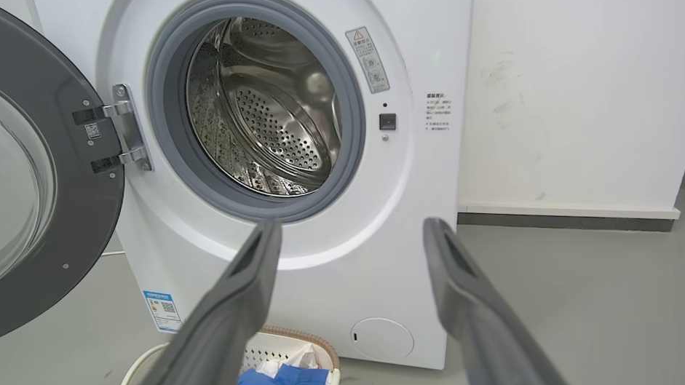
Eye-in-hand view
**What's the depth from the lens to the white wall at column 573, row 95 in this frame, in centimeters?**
approx. 93.5 cm

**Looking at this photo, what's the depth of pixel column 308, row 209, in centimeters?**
approx. 57.1 cm

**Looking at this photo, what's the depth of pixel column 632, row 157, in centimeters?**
approx. 96.4 cm

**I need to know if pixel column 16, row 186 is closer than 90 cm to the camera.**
yes

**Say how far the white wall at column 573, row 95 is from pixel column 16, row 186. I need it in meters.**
approx. 1.160 m

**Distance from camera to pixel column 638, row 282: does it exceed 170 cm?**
no

